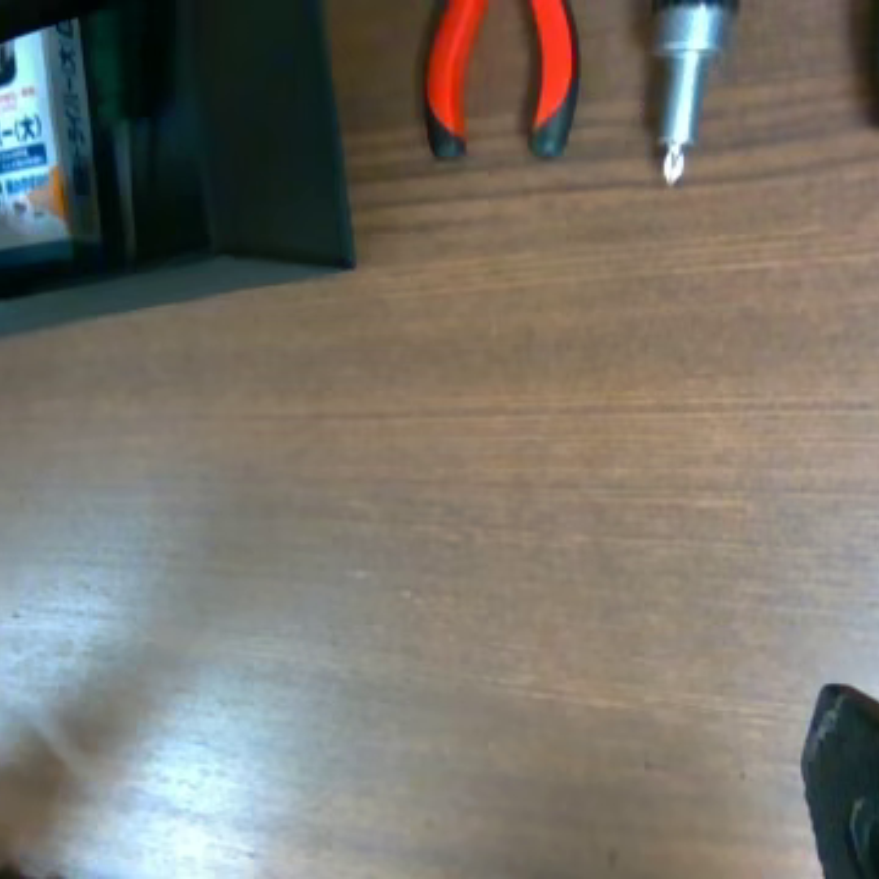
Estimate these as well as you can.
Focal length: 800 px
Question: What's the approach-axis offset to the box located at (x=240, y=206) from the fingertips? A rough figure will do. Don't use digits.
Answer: seven inches

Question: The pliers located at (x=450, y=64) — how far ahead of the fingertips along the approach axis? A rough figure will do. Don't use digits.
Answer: nine inches

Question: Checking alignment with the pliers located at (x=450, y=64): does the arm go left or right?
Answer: right

